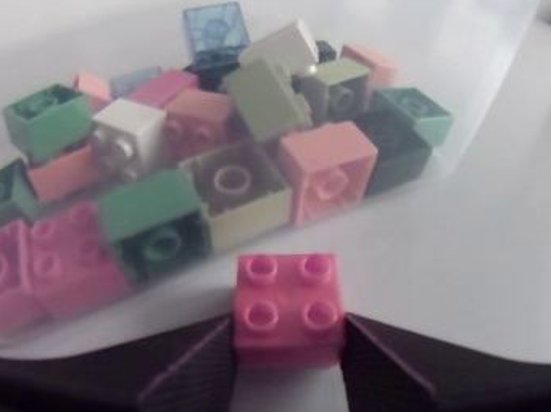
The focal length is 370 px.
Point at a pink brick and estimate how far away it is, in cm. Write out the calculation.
Pixel: (290, 303)
Endpoints: (288, 255), (288, 367)
Apparent size = 367 − 255 = 112 px
Physical size ≈ 3.4 cm
Depth = focal length × physical size ÷ apparent size = 370 × 3.4 ÷ 112 = 11.2 cm
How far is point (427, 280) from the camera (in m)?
0.132
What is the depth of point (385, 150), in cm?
13.3
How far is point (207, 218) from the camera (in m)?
0.116
